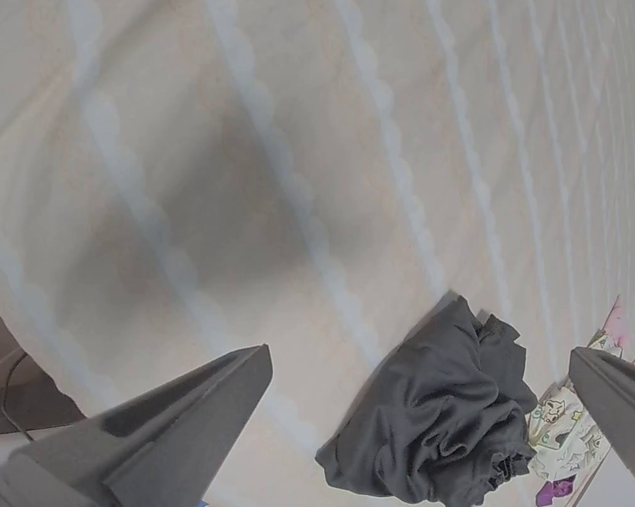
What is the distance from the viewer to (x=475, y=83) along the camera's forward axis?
224 mm

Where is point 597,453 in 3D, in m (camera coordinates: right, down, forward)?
(0.457, 0.392, 0.411)

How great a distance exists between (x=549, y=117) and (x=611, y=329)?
540 millimetres

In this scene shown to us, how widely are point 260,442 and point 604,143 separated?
22.97 inches

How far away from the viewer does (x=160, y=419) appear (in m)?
0.062

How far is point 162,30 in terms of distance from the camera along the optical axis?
5.40 inches

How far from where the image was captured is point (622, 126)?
1.302ft

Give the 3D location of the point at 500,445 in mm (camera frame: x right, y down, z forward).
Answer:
(168, 204, 279)

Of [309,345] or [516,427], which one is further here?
[516,427]

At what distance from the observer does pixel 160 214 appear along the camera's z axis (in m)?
0.163

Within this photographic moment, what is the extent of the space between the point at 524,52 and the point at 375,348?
0.311 meters

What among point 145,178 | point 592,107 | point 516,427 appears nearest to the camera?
point 145,178

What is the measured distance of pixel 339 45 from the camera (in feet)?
0.571

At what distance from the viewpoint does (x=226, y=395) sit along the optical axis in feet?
0.261

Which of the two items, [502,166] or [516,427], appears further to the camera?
[516,427]

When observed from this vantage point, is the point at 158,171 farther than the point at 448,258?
No

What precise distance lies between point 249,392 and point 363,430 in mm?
171

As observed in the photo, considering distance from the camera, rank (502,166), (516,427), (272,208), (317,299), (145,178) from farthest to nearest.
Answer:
(516,427) → (502,166) → (317,299) → (272,208) → (145,178)

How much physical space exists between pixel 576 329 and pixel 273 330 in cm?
51.6

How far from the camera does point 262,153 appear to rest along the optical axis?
17.6cm

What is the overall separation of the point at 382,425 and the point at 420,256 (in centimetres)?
12.9

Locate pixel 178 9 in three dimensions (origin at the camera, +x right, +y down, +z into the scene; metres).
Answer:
(-0.077, -0.114, 0.136)

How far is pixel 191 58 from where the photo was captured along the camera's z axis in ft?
0.484
